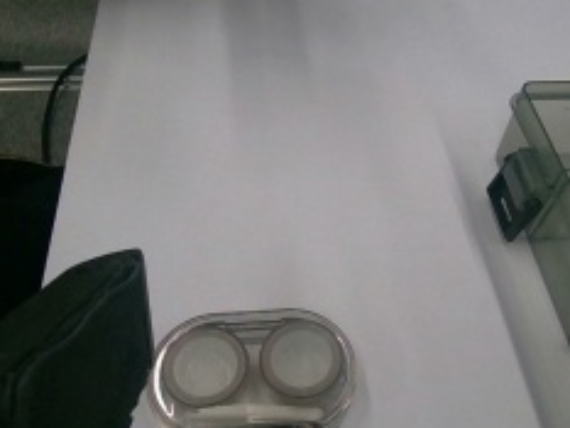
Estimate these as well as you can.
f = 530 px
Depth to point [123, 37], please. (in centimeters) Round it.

Close to 29 cm.

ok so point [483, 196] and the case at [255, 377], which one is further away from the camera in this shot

Point [483, 196] sits farther back.

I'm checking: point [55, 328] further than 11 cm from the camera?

no

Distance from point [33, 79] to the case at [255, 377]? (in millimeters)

1402 mm

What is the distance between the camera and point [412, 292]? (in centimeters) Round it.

20 cm from the camera.

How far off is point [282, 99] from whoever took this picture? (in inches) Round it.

I'd estimate 10 in.

